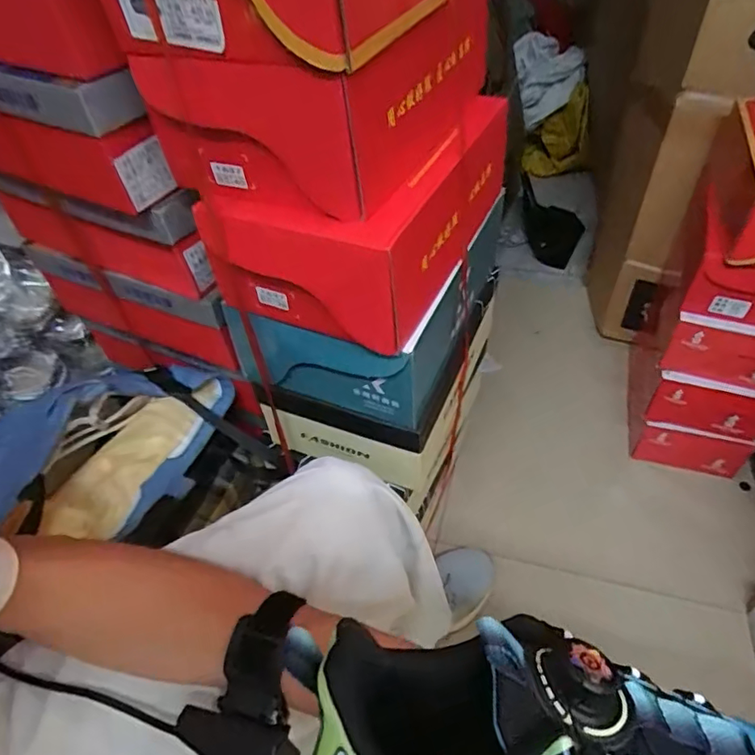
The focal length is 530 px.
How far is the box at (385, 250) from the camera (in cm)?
53.6
